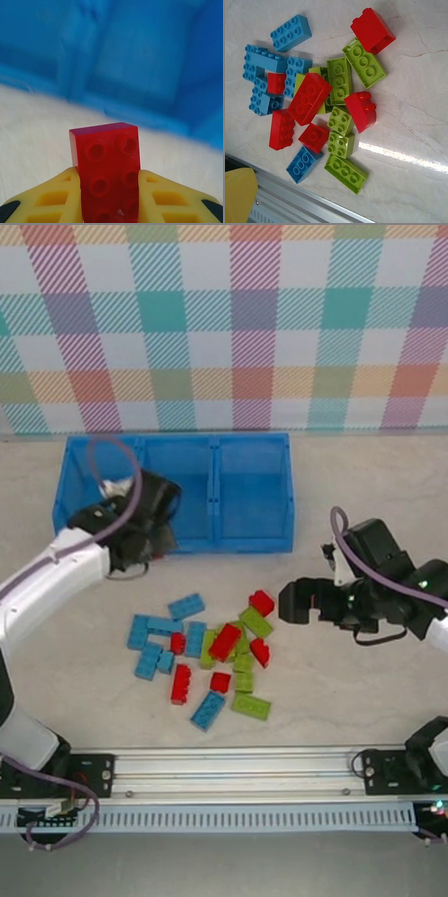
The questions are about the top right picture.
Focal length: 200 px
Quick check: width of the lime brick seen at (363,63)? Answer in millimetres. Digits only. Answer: 34
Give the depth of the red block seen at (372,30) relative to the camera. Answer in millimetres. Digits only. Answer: 222
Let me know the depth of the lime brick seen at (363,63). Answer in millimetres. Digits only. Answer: 256
